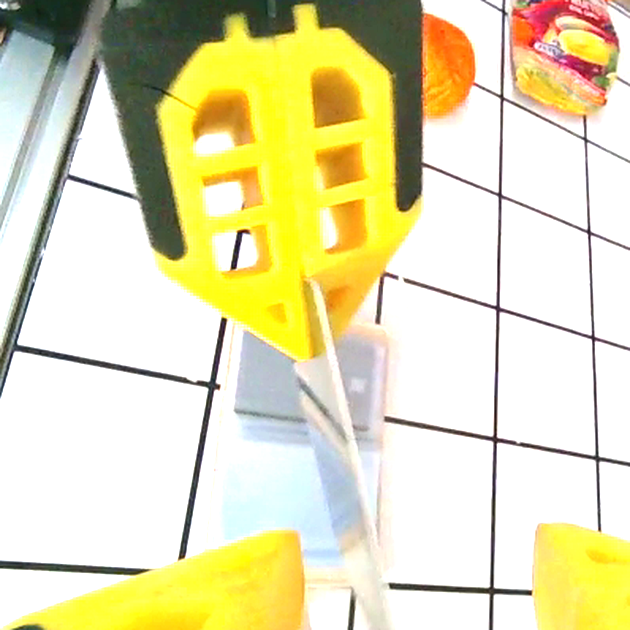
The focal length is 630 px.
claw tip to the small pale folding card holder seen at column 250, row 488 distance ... 26.5cm
